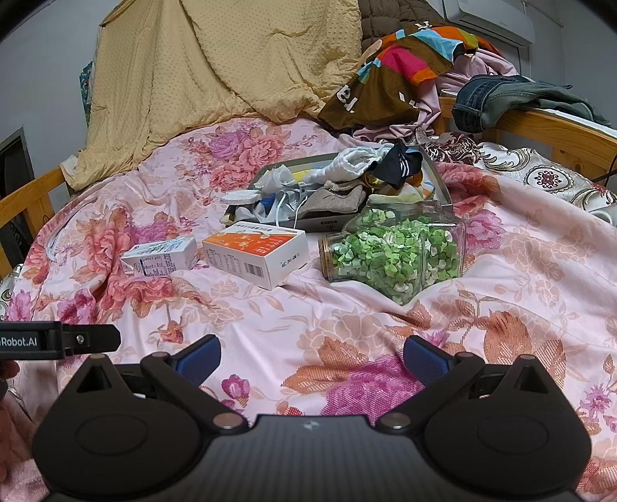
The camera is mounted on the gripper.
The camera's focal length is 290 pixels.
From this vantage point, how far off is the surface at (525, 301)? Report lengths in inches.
9.0 in.
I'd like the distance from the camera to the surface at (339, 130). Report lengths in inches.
31.3 in.
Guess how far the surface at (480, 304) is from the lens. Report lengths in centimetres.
22.5 cm.
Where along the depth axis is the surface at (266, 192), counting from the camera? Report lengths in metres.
0.458 m.
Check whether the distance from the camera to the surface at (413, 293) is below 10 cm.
Nope.
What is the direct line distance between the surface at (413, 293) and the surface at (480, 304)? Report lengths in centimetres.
7.2 cm.
